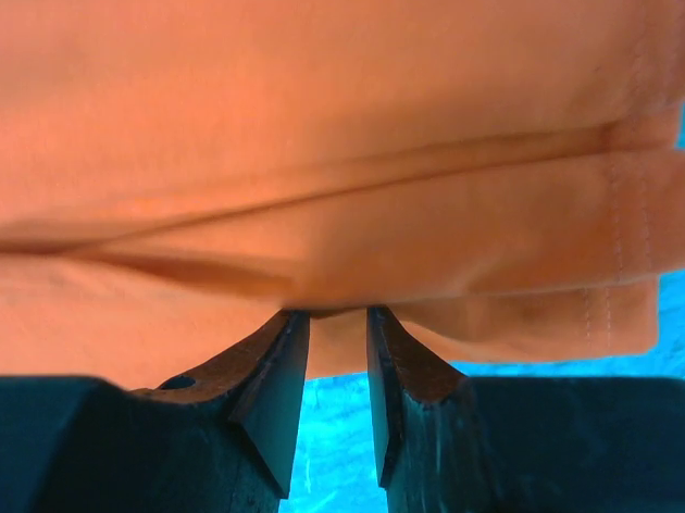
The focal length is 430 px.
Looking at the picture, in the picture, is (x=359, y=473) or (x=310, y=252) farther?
(x=359, y=473)

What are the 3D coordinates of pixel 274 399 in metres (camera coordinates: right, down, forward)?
(-0.014, 0.030, 0.089)

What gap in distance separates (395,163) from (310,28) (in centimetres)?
4.2

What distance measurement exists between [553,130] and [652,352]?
0.101 metres

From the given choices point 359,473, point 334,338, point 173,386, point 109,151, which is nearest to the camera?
point 173,386

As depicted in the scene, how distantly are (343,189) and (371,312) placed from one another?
0.038 metres

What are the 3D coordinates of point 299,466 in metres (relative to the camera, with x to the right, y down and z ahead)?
(-0.021, 0.104, 0.212)

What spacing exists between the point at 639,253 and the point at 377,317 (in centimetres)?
7.8

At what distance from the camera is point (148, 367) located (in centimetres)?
16.8

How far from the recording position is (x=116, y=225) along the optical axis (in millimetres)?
138

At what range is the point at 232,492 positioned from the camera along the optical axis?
68 mm

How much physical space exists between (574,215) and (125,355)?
16.6 cm

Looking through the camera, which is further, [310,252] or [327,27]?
[310,252]

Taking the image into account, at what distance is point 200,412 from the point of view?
49mm

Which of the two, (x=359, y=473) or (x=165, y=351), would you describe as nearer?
(x=165, y=351)

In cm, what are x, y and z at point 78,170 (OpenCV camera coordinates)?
(-7.7, -2.5, 12.5)

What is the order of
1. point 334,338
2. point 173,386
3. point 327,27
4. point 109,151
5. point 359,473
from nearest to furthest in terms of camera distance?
point 173,386 < point 327,27 < point 109,151 < point 334,338 < point 359,473

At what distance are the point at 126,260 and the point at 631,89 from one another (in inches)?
6.23

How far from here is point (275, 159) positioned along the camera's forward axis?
122 millimetres

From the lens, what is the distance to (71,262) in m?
0.146

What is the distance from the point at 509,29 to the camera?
0.100 metres

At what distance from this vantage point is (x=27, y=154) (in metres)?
0.124

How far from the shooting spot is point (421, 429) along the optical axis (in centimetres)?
4.6
